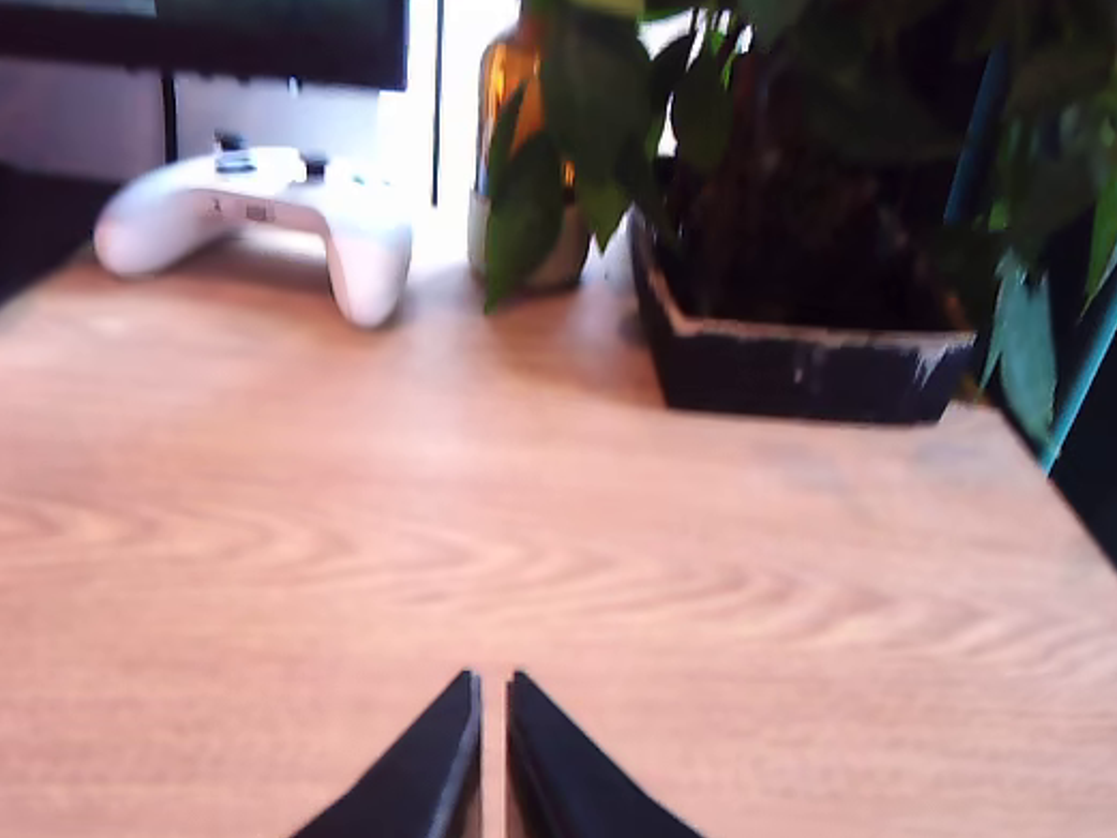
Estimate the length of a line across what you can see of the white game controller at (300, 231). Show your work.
Physical size: about 14.9 cm
Edges: (118, 193), (410, 255)
Size in pixels = sqrt((410 - 118)^2 + (255 - 193)^2) = 299 px
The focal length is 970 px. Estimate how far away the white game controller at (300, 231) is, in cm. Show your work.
Distance = focal length * physical size / size in pixels = 970 * 14.9 / 299 = 48.3 cm
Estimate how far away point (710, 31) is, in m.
0.38
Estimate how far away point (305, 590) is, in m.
0.31
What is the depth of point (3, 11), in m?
0.38
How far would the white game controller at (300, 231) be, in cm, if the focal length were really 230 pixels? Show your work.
Distance = focal length * physical size / size in pixels = 230 * 14.9 / 299 = 11.5 cm
